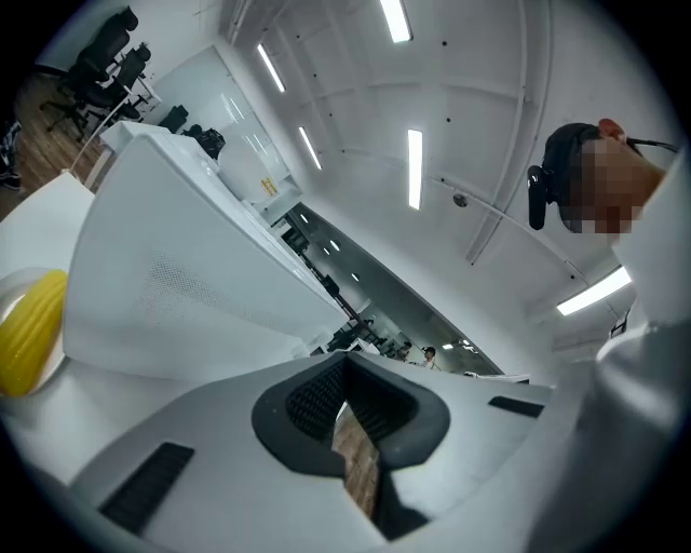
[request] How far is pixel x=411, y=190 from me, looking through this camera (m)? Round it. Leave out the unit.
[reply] 2.21
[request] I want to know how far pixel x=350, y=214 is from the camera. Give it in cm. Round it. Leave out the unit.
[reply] 449
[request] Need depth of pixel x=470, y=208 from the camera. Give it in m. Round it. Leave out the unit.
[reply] 2.31
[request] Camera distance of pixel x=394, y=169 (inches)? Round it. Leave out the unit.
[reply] 124
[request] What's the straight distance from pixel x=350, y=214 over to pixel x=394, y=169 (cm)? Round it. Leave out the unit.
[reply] 175
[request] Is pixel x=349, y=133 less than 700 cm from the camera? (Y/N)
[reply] Y
